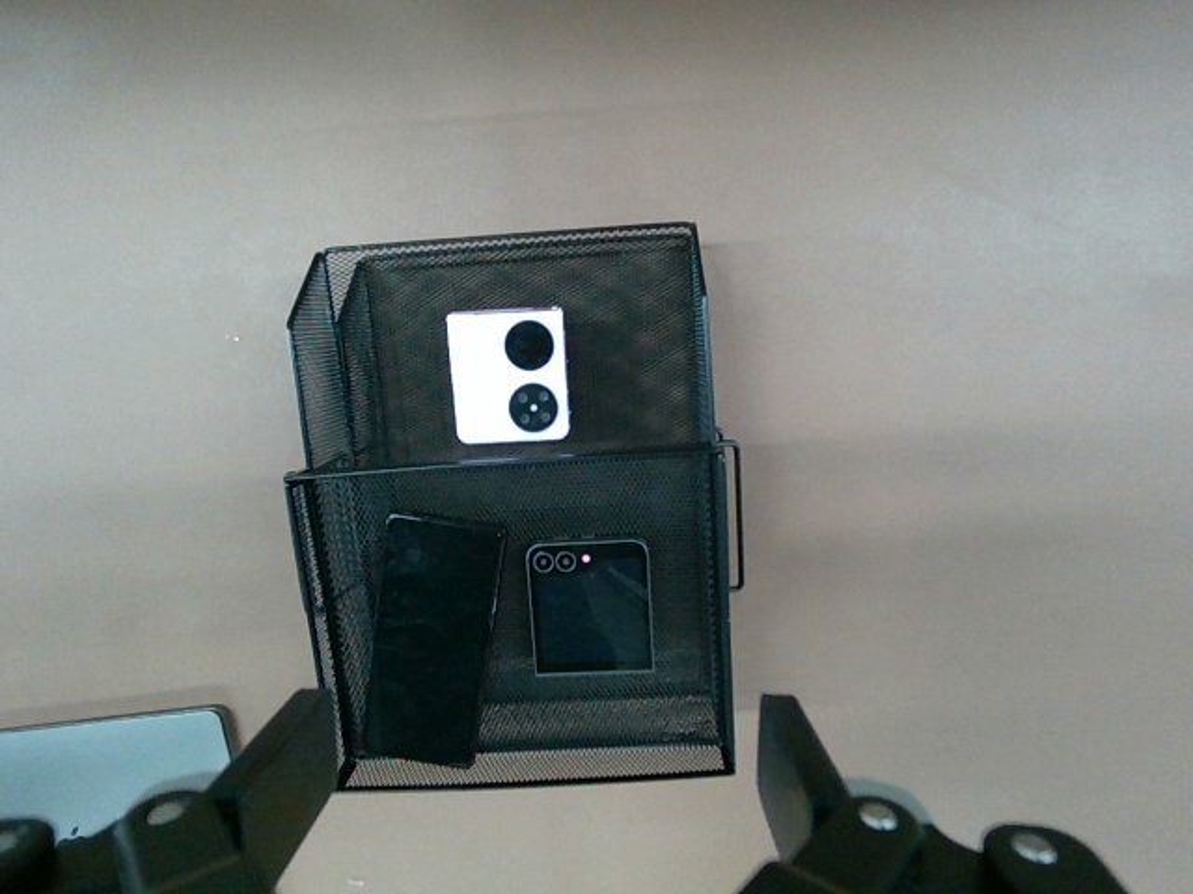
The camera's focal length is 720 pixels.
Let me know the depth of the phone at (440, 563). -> About 43.1 cm.
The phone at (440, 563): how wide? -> About 6.9 cm.
